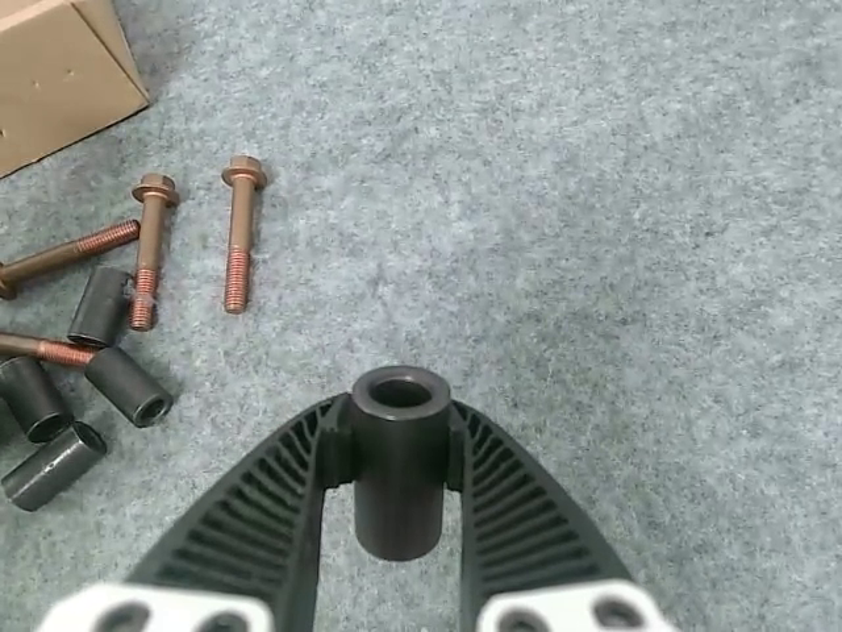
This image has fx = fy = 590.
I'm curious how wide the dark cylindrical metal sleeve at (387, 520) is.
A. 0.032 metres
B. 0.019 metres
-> B
